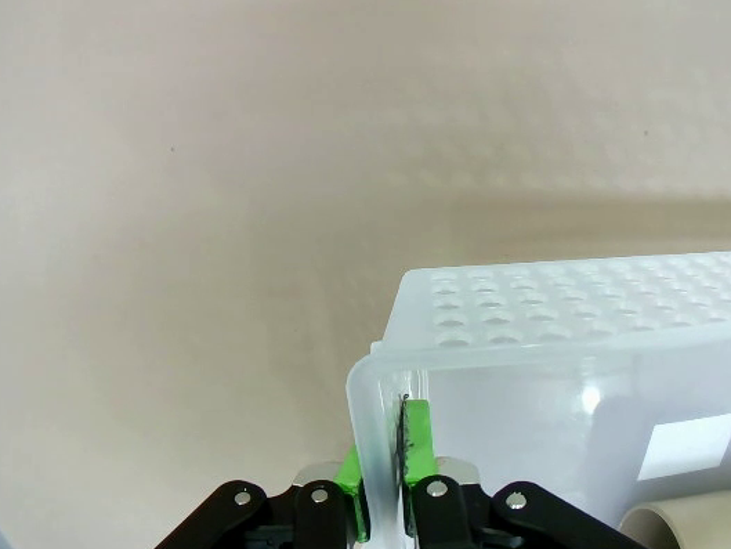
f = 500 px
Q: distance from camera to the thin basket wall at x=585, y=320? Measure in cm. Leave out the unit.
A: 10.8
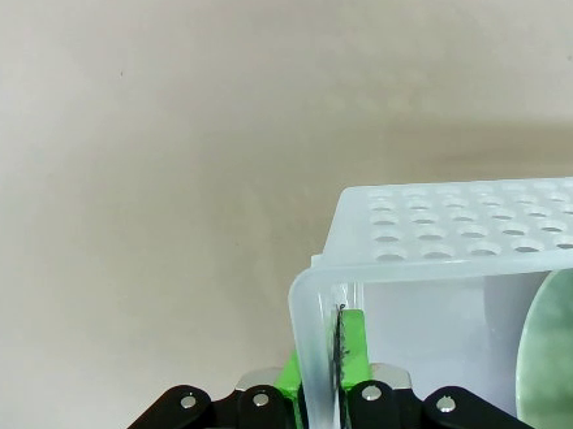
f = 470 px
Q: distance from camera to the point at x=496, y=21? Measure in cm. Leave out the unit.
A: 14.9
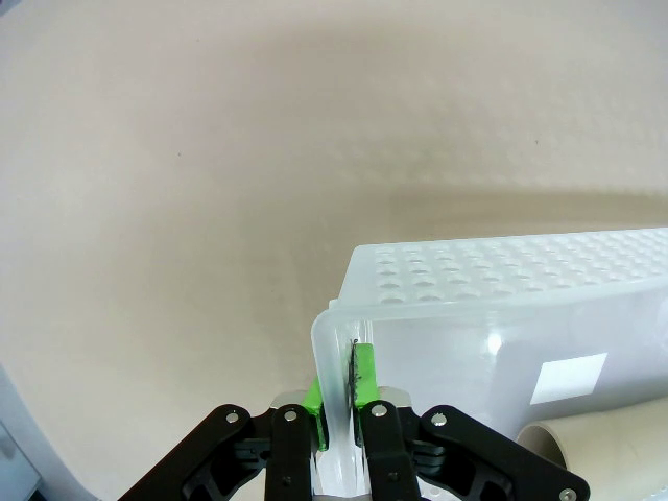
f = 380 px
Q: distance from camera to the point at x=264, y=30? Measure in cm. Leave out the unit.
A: 15.5
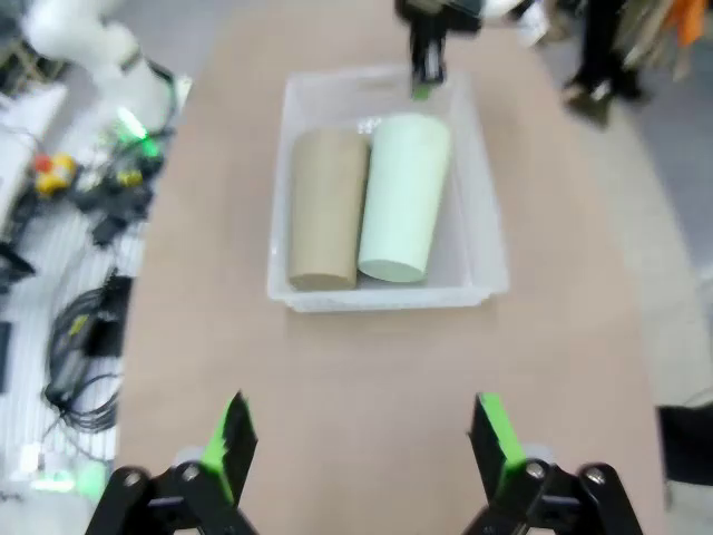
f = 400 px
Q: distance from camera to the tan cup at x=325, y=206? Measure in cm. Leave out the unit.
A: 36.5
